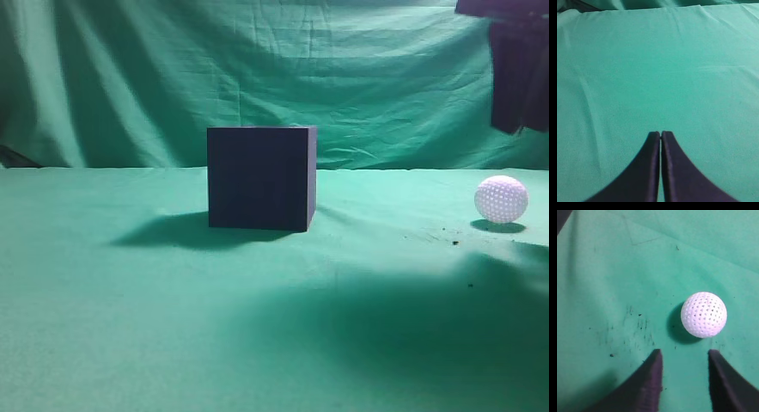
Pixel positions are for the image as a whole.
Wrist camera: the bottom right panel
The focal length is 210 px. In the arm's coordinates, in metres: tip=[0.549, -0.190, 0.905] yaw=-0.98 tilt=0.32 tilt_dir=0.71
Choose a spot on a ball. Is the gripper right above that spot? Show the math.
Ball: pixel (703, 315)
Going straight down, the gripper lands at: (684, 326)
Offset right in the picture ≈ 0.016 m
Offset up in the picture ≈ 0.011 m
Picture right, in the arm's axes = (cos(yaw), sin(yaw)) = (cos(-0.98), sin(-0.98)) = (0.557, -0.830)
Picture up, in the arm's axes = (-sin(yaw), cos(yaw)) = (0.830, 0.557)
Move = offset right × picture right + offset up × picture up = 0.016 × (0.557, -0.830) + 0.011 × (0.830, 0.557) = (0.018, -0.007) m
Goal = tip + move = (0.549, -0.190) + (0.018, -0.007) = (0.567, -0.197) m
Distance to move = √(0.018² + (-0.007)²) = 0.019 m
Lined up (within 0.02 m)? 0.019 < 0.02, so yes
